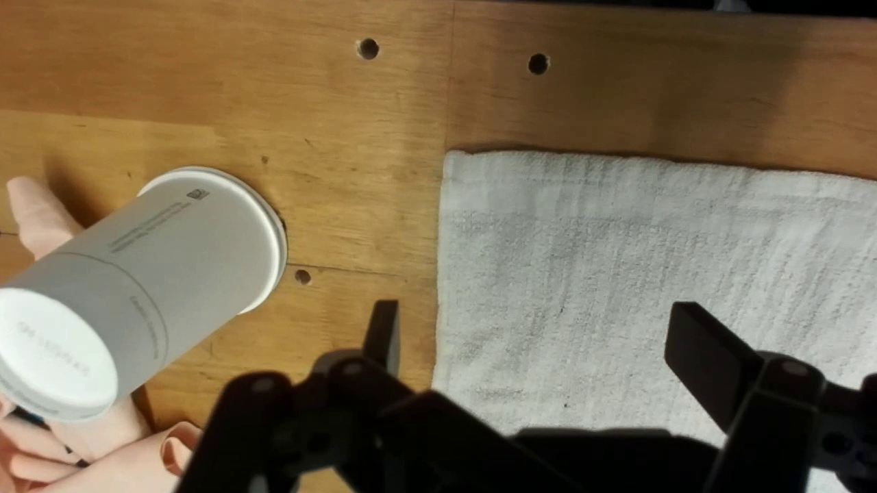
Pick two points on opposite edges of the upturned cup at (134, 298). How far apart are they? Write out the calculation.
Real size ≈ 7.0 cm
Endpoints: (86, 230), (177, 359)
Size in pixels = sqrt((177 - 86)^2 + (359 - 230)^2) = 158 px
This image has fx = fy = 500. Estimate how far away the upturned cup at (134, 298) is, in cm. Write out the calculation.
Depth = focal length * real size / size in pixels = 500 * 7.0 / 158 = 22.2 cm
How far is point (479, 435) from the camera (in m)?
0.087
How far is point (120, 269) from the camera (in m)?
0.207
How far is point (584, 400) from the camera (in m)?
0.301
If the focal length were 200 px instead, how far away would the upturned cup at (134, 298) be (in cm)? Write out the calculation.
Depth = focal length * real size / size in pixels = 200 * 7.0 / 158 = 8.9 cm
